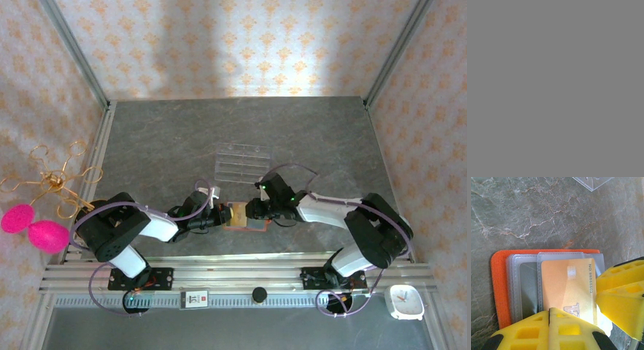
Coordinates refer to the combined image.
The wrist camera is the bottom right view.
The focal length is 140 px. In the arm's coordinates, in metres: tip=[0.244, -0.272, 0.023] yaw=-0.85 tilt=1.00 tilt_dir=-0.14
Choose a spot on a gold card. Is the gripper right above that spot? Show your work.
Gold card: at (567, 285)
Where the gripper would land: (536, 313)
Offset right in the image ≈ 0.014 m
Offset up in the image ≈ 0.020 m
Image right, in the arm's axes = (cos(yaw), sin(yaw)) = (cos(-0.85), sin(-0.85)) = (0.660, -0.751)
Image up, in the arm's axes = (-sin(yaw), cos(yaw)) = (0.751, 0.660)
Move = offset right × image right + offset up × image up = 0.014 × (0.660, -0.751) + 0.020 × (0.751, 0.660) = (0.024, 0.003) m
New position = tip + move = (0.244, -0.272) + (0.024, 0.003) = (0.268, -0.269) m
Length of the move = √(0.024² + 0.003²) = 0.024 m
Lined up (within 0.02 m)? 0.024 ≥ 0.02, so no
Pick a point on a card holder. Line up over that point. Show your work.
Card holder: at (500, 285)
Where the gripper would land: (536, 313)
Offset right in the image ≈ -0.031 m
Offset up in the image ≈ 0.021 m
Image right, in the arm's axes = (cos(yaw), sin(yaw)) = (cos(-0.85), sin(-0.85)) = (0.660, -0.751)
Image up, in the arm's axes = (-sin(yaw), cos(yaw)) = (0.751, 0.660)
Move = offset right × image right + offset up × image up = -0.031 × (0.660, -0.751) + 0.021 × (0.751, 0.660) = (-0.005, 0.037) m
New position = tip + move = (0.244, -0.272) + (-0.005, 0.037) = (0.239, -0.235) m
Length of the move = √((-0.005)² + 0.037²) = 0.037 m
Lined up before the move (within 0.02 m)? 0.037 ≥ 0.02, so no
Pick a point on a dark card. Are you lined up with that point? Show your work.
Dark card: at (528, 285)
Where the gripper would land: (536, 313)
Offset right in the image ≈ -0.017 m
Offset up in the image ≈ 0.020 m
Image right, in the arm's axes = (cos(yaw), sin(yaw)) = (cos(-0.85), sin(-0.85)) = (0.660, -0.751)
Image up, in the arm's axes = (-sin(yaw), cos(yaw)) = (0.751, 0.660)
Move = offset right × image right + offset up × image up = -0.017 × (0.660, -0.751) + 0.020 × (0.751, 0.660) = (0.004, 0.026) m
New position = tip + move = (0.244, -0.272) + (0.004, 0.026) = (0.248, -0.246) m
Length of the move = √(0.004² + 0.026²) = 0.026 m
Lined up (within 0.02 m)? 0.026 ≥ 0.02, so no
